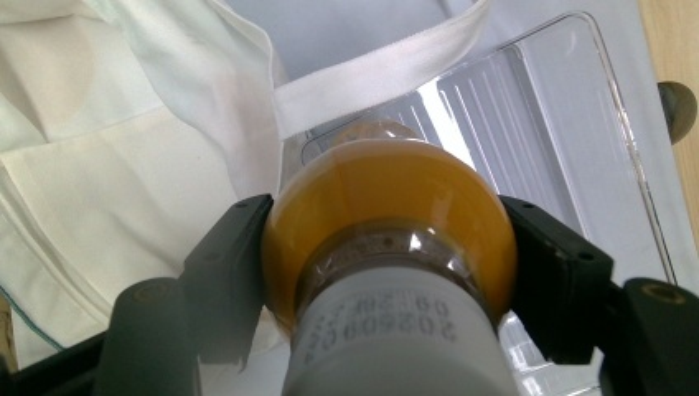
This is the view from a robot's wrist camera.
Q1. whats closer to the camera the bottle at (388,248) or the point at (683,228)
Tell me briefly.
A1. The bottle at (388,248) is closer.

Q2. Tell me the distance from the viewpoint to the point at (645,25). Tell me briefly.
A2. Close to 10.3 in.

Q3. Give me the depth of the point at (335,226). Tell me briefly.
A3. About 2.9 in from the camera.

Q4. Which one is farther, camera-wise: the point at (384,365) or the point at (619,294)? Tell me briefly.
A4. Looks like the point at (619,294).

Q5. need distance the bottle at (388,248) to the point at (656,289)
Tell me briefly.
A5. Close to 2.0 in.

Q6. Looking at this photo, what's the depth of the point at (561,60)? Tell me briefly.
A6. That's 9.6 in.

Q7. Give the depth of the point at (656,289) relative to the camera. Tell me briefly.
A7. Roughly 2.6 in.

